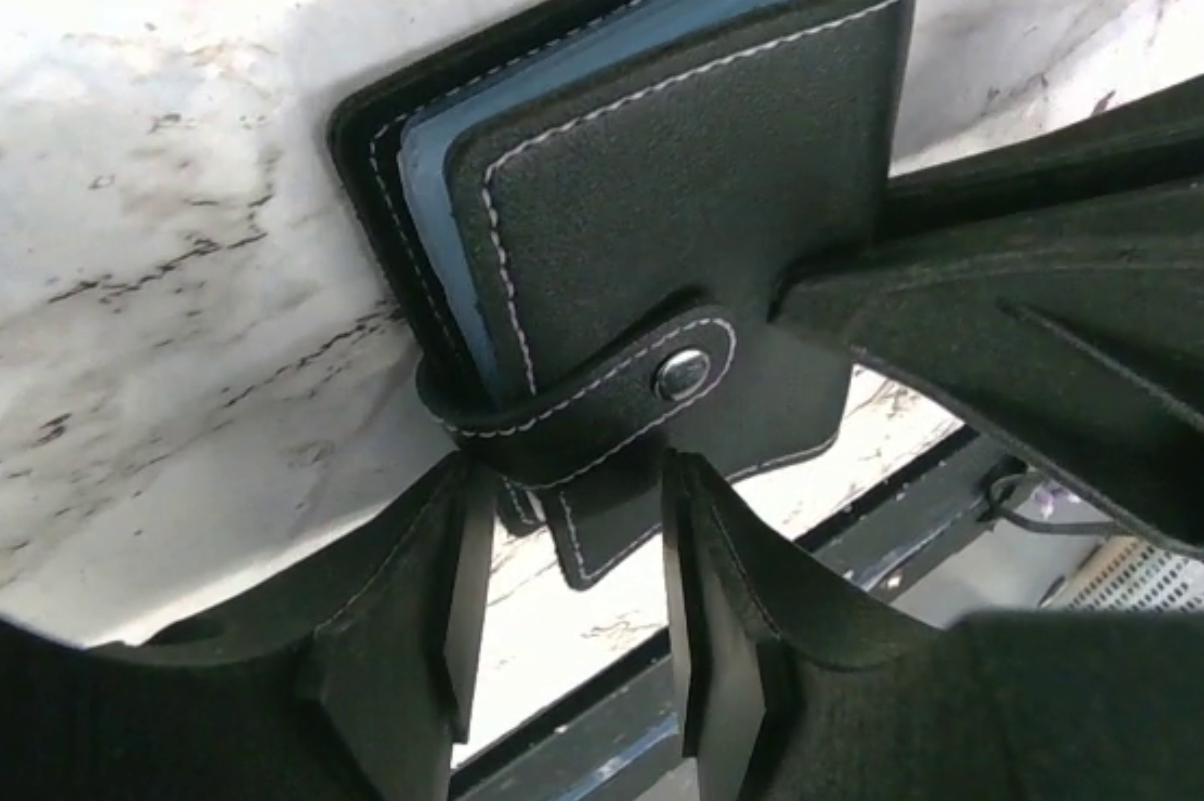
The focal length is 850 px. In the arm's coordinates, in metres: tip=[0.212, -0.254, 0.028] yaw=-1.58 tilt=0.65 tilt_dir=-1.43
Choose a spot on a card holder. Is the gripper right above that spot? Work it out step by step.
Card holder: at (592, 232)
Where the gripper would land: (577, 470)
Error right in the image ≈ -0.003 m
Error up in the image ≈ 0.058 m
Image right, in the arm's axes = (cos(yaw), sin(yaw)) = (cos(-1.58), sin(-1.58)) = (-0.009, -1.000)
Image up, in the arm's axes = (-sin(yaw), cos(yaw)) = (1.000, -0.009)
Move = error right × image right + error up × image up = -0.003 × (-0.009, -1.000) + 0.058 × (1.000, -0.009) = (0.058, 0.002) m
Target = tip + move = (0.212, -0.254) + (0.058, 0.002) = (0.270, -0.252) m
Distance to move = √(0.058² + 0.002²) = 0.058 m
Lined up (within 0.02 m)? 0.058 ≥ 0.02, so no
